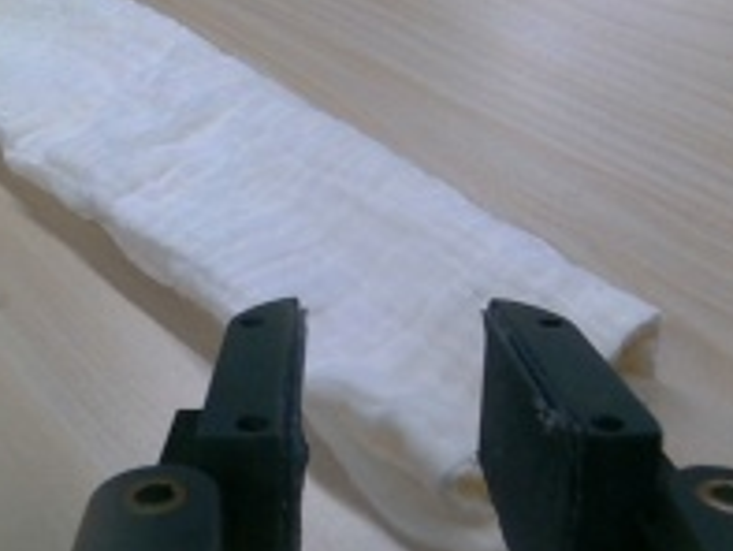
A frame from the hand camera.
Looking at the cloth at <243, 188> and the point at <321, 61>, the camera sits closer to the cloth at <243, 188>.
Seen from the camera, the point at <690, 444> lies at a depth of 172 mm.
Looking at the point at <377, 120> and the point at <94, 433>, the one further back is the point at <377, 120>.
